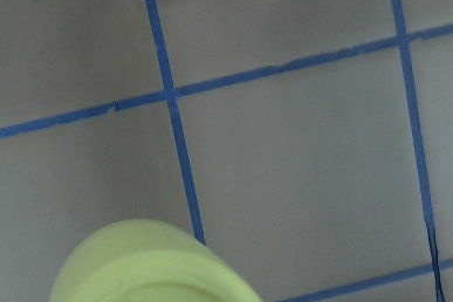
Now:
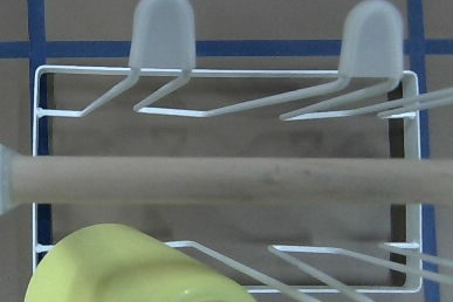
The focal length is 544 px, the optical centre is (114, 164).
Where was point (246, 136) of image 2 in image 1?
out of view
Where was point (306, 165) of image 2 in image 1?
out of view
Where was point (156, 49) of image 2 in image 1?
out of view
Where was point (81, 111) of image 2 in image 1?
out of view
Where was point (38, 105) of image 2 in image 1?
out of view
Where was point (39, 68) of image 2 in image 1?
out of view
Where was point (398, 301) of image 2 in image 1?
out of view
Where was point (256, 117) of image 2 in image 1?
out of view
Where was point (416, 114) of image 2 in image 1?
out of view
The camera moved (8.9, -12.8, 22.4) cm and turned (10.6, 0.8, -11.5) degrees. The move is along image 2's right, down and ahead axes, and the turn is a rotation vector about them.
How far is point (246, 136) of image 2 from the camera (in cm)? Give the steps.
Match in image 1: out of view, so can't triangulate
Estimated depth ≈ 33.1 cm
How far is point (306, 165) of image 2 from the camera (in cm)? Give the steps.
Match in image 1: out of view, so can't triangulate
Estimated depth ≈ 15.2 cm
